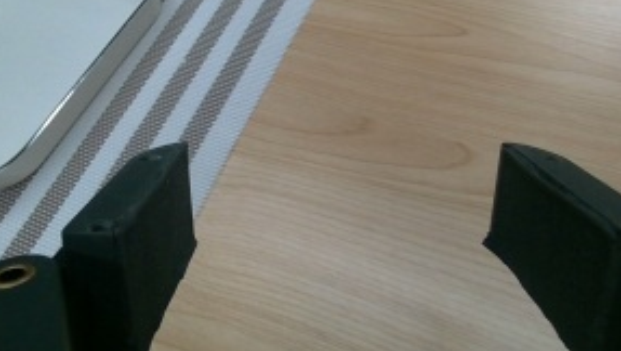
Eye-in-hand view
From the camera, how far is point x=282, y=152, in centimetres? I'd estimate 19.5cm.
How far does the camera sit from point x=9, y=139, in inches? 8.7in.
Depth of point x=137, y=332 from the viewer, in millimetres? About 71mm from the camera.
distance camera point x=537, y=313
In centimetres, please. It's roughly 15.3cm from the lens.
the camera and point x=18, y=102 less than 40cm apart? Yep.
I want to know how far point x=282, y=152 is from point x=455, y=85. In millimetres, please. Just about 79mm.
